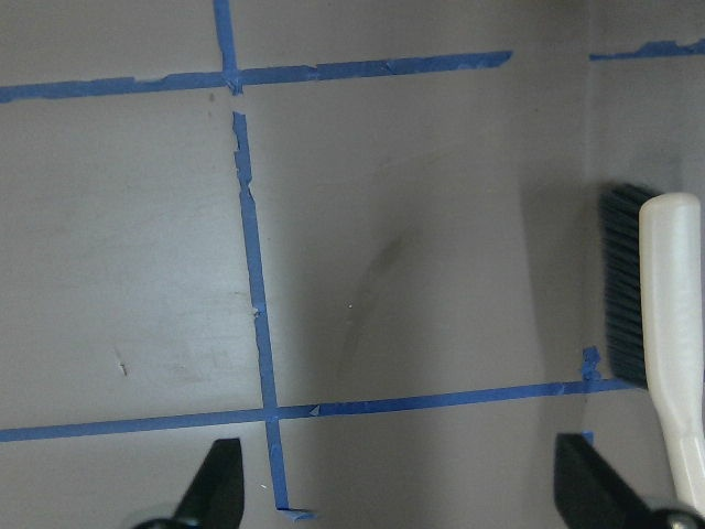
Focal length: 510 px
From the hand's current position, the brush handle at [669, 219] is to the right.
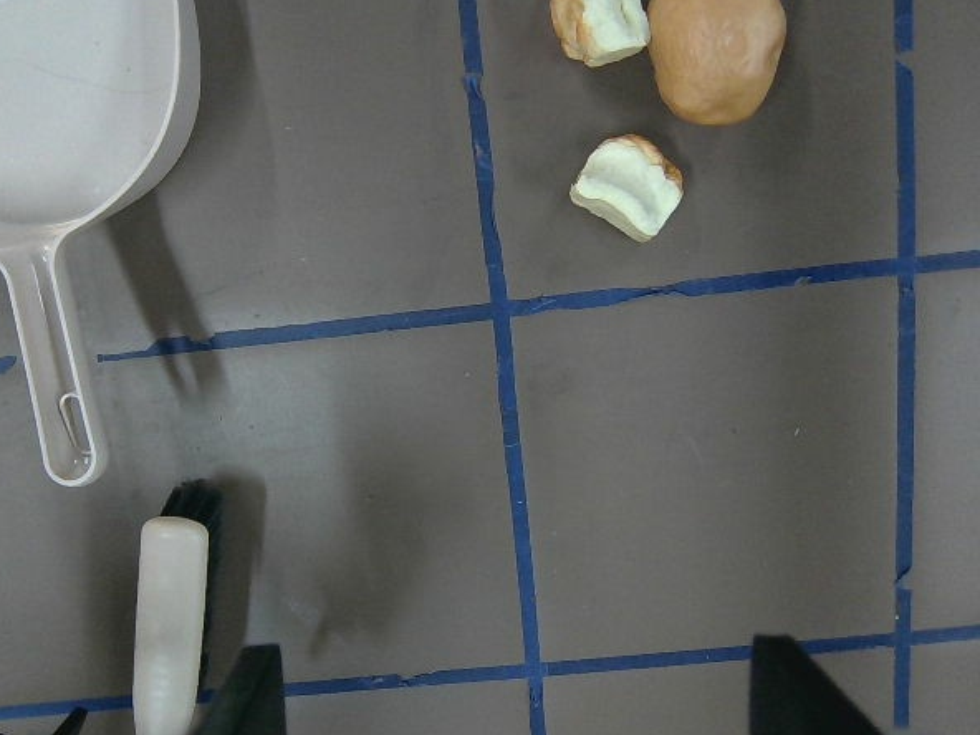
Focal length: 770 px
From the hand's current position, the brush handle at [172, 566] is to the left.
